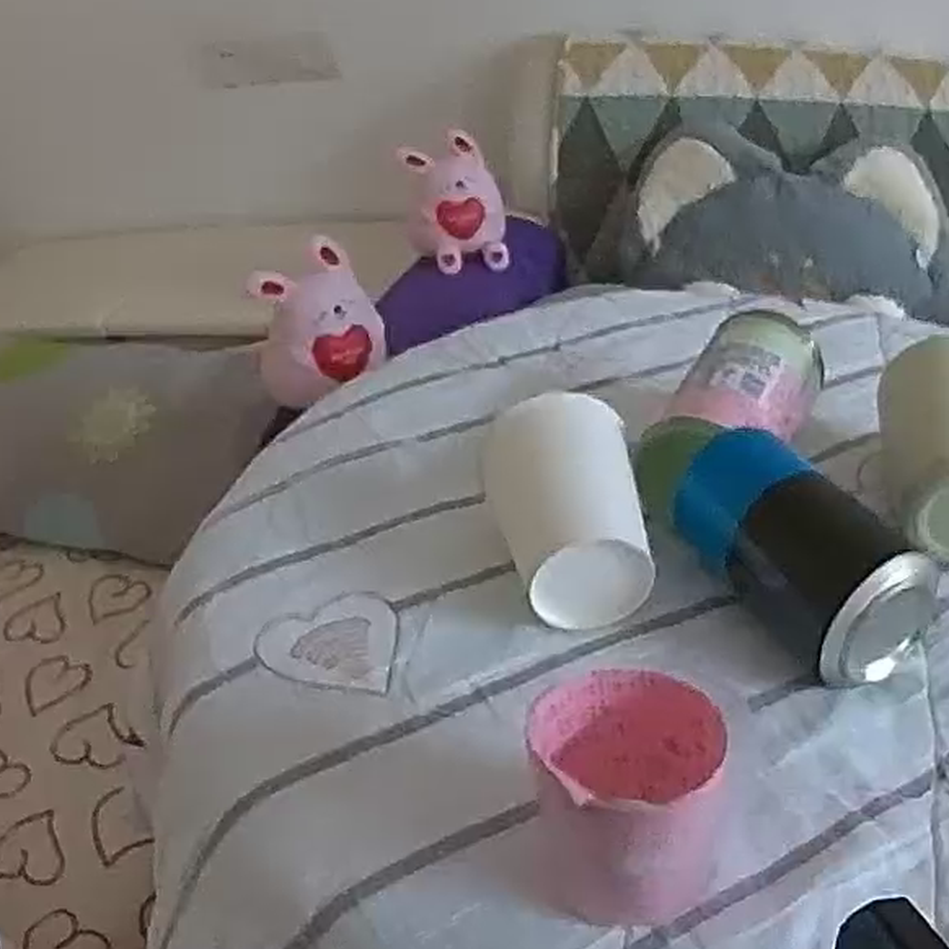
How far away from the viewer does the white paper cup at (563,498) sit (centimeters)? Return JSON.
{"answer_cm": 40.9}
From this photo, how wide is the white paper cup at (563,498) (centimeters)? Return JSON.
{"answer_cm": 6.0}
What does the pink cup at (626,749) measure across (centimeters)? Return JSON.
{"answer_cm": 5.4}
